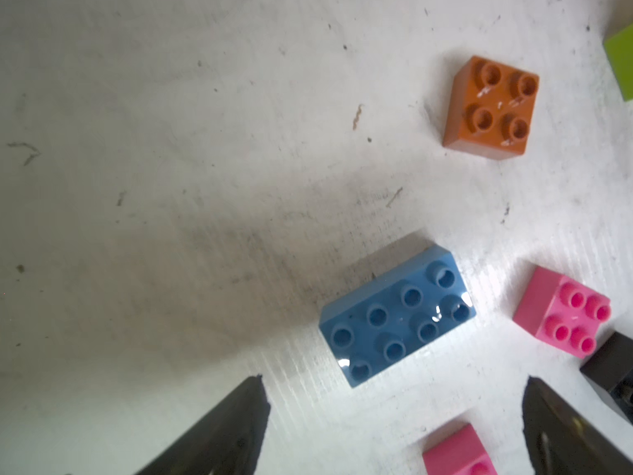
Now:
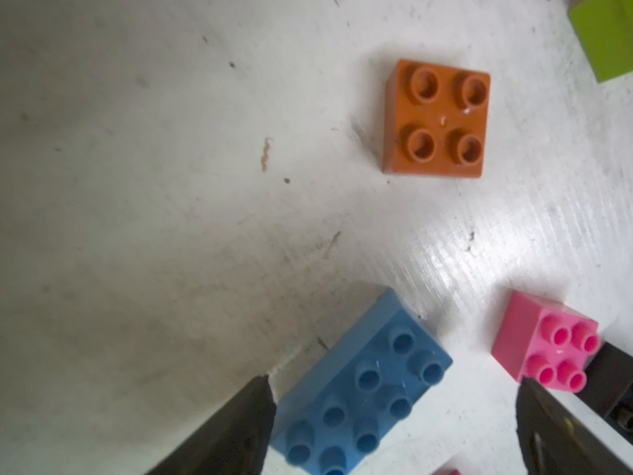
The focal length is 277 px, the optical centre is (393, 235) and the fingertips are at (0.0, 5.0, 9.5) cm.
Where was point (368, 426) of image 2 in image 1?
[399, 339]
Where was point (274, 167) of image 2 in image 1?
[362, 128]
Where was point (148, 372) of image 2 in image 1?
[239, 274]
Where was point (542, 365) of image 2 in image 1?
[559, 323]
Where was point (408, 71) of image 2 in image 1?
[479, 64]
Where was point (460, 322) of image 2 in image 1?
[489, 284]
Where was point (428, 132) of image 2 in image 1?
[489, 110]
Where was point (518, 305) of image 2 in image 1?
[541, 275]
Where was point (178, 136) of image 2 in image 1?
[298, 93]
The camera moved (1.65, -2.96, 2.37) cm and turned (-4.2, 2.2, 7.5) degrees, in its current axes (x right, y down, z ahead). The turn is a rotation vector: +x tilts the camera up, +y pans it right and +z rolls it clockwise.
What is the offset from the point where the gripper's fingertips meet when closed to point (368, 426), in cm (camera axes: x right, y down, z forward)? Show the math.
In image 1: (399, 339)
Lens distortion: small
Without the rotation = (399, 339) rotated by (4.2, -2.2, -7.5) degrees = (400, 315)
Disparity in y = 315 - 426 = -111 px
Pixels from centre = 315 - 235 = 80 px
Depth = (focal length * move down - pixels from centre * move ahead) / disparity = (277 * (-2.96) - 80 * 2.37) / (-111) = (-819.92 - 189.6) / (-111) = -1009.52 / (-111) = 9.1 cm
Right of the camera ~ -0.8 cm
Down from the camera ~ 5.9 cm
From the fingertips = (right, down, depth) - fingertips = (-0.8, 5.9, 9.1) - (0.0, 5.0, 9.5) = (-0.8, 0.9, -0.4) cm
Between the fingers? yes
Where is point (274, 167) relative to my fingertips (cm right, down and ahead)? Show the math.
In image 1: (362, 128)
Lens distortion: small
Without the rotation = (362, 128) rotated by (4.2, -2.2, -7.5) degrees = (334, 109)
Disparity in x = 334 - 274 = 60 px
Pixels from centre = 334 - 393 = -59 px
Depth = (focal length * move right - pixels from centre * move ahead) / disparity = (277 * 1.65 - (-59) * 2.37) / 60 = (457.05 - (-139.83)) / 60 = 596.88 / 60 = 9.9 cm
Right of the camera = (x - centre x) * depth / focal length = (274 - 393) * 9.9 / 277 = -4.3 cm
Down from the camera = (y - centre y) * depth / focal length = (167 - 235) * 9.9 / 277 = -2.4 cm
From the fingertips = (right, down, depth) - fingertips = (-4.3, -2.4, 9.9) - (0.0, 5.0, 9.5) = (-4.3, -7.4, 0.4) cm
Between the fingers? no
